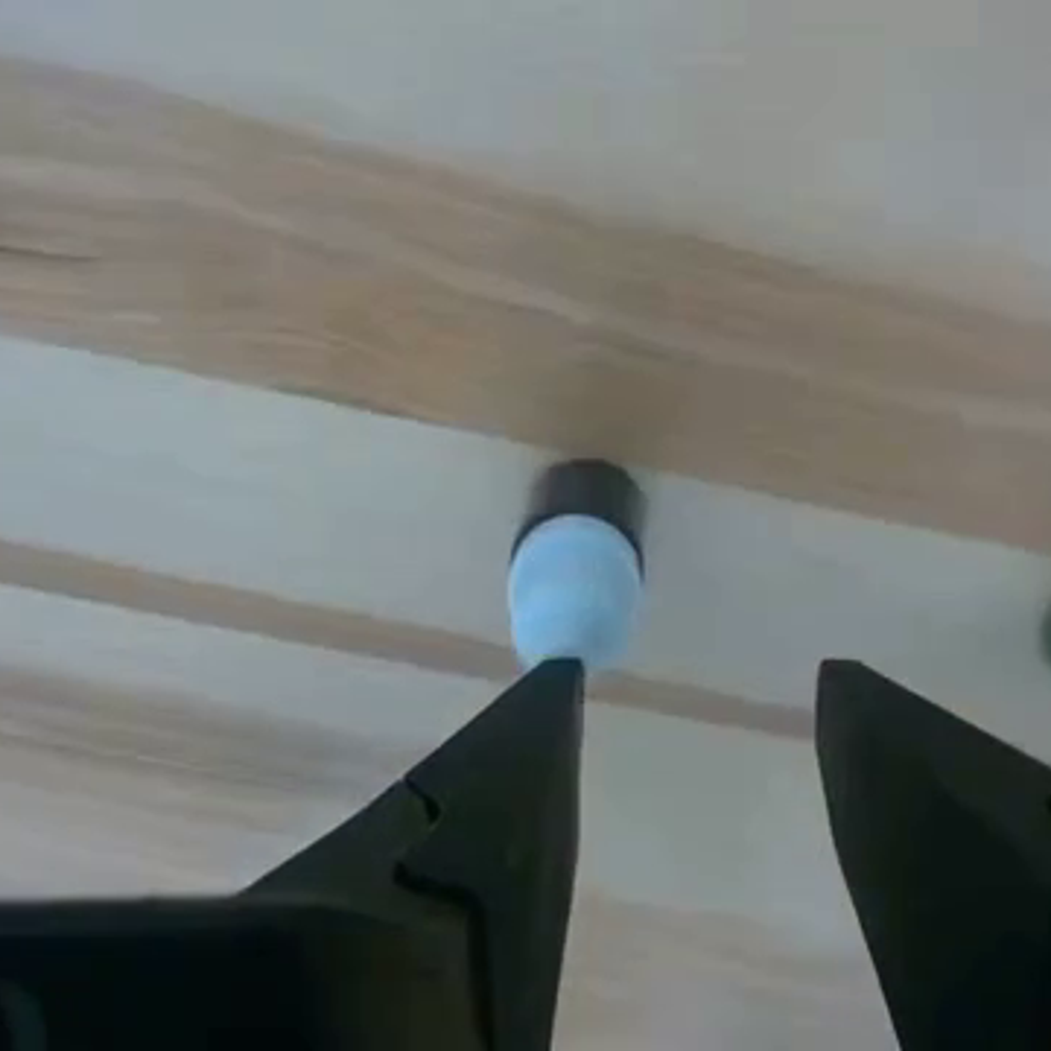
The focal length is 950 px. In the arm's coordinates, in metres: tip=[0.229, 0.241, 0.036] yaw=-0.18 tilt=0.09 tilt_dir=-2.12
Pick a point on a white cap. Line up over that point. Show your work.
White cap: at (573, 570)
Spot straight below the gripper: (683, 509)
Error right in the image: about -0.015 m
Error up in the image: about 0.005 m (measured parallel to the ground, though from here the point appears below the landing spot)
Image right, in the arm's axes = (cos(yaw), sin(yaw)) = (cos(-0.18), sin(-0.18)) = (0.984, -0.179)
Image up, in the arm's axes = (-sin(yaw), cos(yaw)) = (0.179, 0.984)
Move = error right * image right + error up * image up = -0.015 * (0.984, -0.179) + 0.005 * (0.179, 0.984) = (-0.014, 0.008) m
New position = tip + move = (0.229, 0.241) + (-0.014, 0.008) = (0.215, 0.249) m
Distance to move = sqrt((-0.014)^2 + 0.008^2) = 0.016 m
Lined up to begin with (within 0.02 m)? 0.016 < 0.02, so yes
